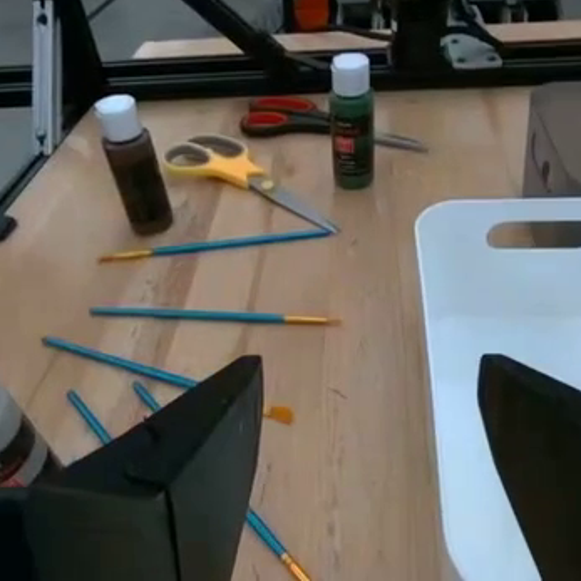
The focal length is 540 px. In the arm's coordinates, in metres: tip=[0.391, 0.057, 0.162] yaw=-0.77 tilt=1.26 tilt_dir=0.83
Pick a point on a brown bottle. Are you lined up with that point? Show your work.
Brown bottle: pixel (133, 159)
Spot straight below the gripper: below the picture
Error right in the picture ≈ -0.144 m
Error up in the picture ≈ 0.267 m
Picture right, in the arm's axes = (cos(yaw), sin(yaw)) = (cos(-0.77), sin(-0.77)) = (0.718, -0.696)
Picture up, in the arm's axes = (-sin(yaw), cos(yaw)) = (0.696, 0.718)
Move = error right × picture right + error up × picture up = -0.144 × (0.718, -0.696) + 0.267 × (0.696, 0.718) = (0.082, 0.292) m
Goal = tip + move = (0.391, 0.057) + (0.082, 0.292) = (0.473, 0.349) m
Length of the move = √(0.082² + 0.292²) = 0.303 m
Lined up (within 0.02 m)? 0.303 ≥ 0.02, so no
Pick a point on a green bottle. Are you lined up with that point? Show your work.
Green bottle: pixel (352, 99)
Spot straight below the gripper: below the picture
Error right in the picture ≈ 0.009 m
Error up in the picture ≈ 0.310 m
Picture right, in the arm's axes = (cos(yaw), sin(yaw)) = (cos(-0.77), sin(-0.77)) = (0.718, -0.696)
Picture up, in the arm's axes = (-sin(yaw), cos(yaw)) = (0.696, 0.718)
Move = error right × picture right + error up × picture up = 0.009 × (0.718, -0.696) + 0.310 × (0.696, 0.718) = (0.222, 0.216) m
Goal = tip + move = (0.391, 0.057) + (0.222, 0.216) = (0.613, 0.273) m
Length of the move = √(0.222² + 0.216²) = 0.310 m
Lined up (within 0.02 m)? 0.310 ≥ 0.02, so no
